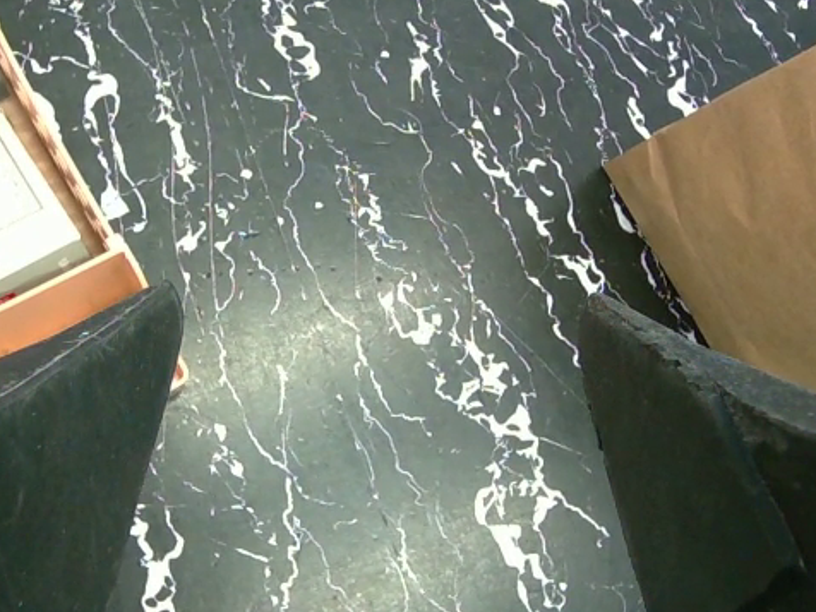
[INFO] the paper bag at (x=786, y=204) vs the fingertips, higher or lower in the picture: higher
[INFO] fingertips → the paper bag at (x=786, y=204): 32 cm
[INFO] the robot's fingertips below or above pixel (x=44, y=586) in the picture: above
